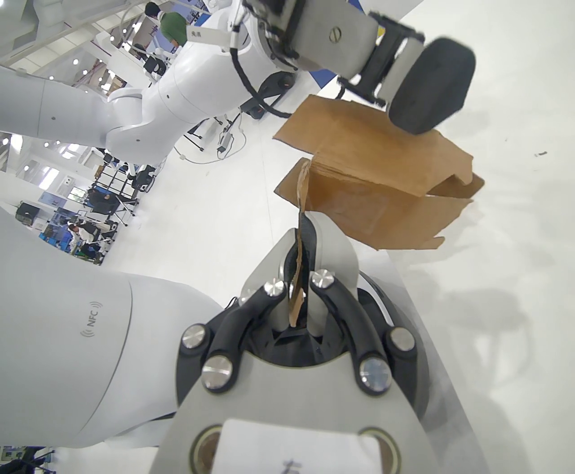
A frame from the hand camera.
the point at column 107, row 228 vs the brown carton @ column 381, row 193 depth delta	4.091 m
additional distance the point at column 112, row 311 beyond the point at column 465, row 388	0.031 m
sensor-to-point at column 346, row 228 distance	0.169 m
